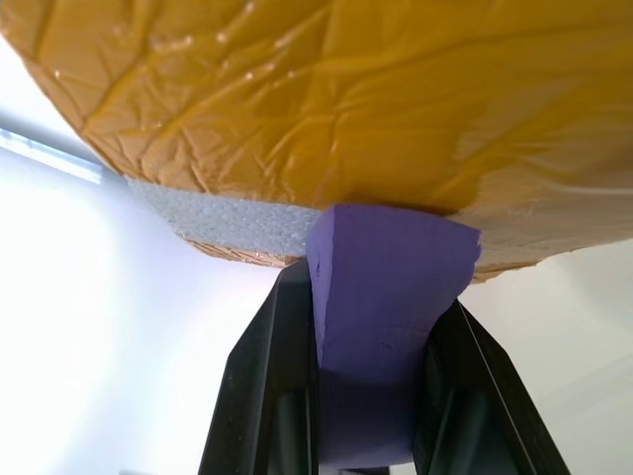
### What's the camera's distance to the purple block @ (386, 287) in cm?
6.1 centimeters

### Has the point at (471, 413) got more than 4 centimeters of space between it and the camera?
yep

### How far from the camera would you say the point at (438, 252) is in cm?
6.2 centimeters

### Please report the distance between the lens and the point at (316, 246). (in cm)
7.0 centimeters

### Estimate the true distance between the point at (439, 224) and the point at (438, 323). (in cm)
2.1 centimeters

### What distance separates the point at (352, 371) from the camera in cm?
6.6 centimeters

